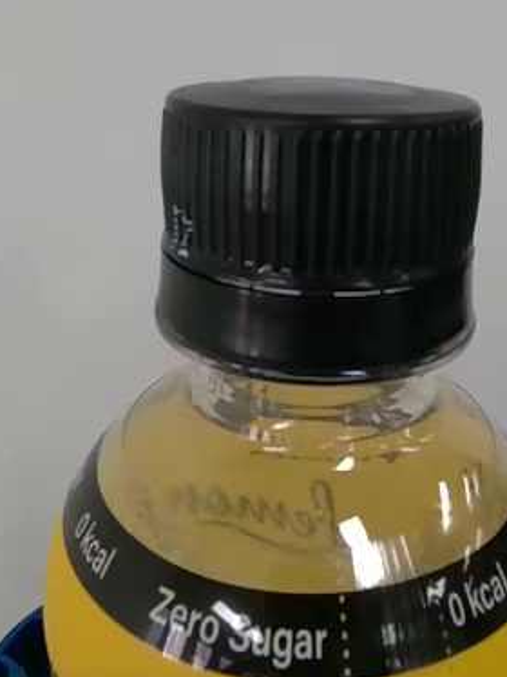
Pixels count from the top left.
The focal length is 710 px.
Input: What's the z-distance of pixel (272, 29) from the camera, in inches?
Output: The camera is 11.0 in from pixel (272, 29).
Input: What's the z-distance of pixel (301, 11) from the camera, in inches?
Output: The camera is 11.1 in from pixel (301, 11).
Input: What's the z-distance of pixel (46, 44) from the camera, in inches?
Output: The camera is 9.8 in from pixel (46, 44).
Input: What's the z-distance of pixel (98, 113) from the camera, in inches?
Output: The camera is 10.2 in from pixel (98, 113).
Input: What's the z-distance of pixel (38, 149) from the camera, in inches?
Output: The camera is 9.9 in from pixel (38, 149).
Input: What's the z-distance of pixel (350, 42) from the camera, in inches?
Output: The camera is 11.5 in from pixel (350, 42).
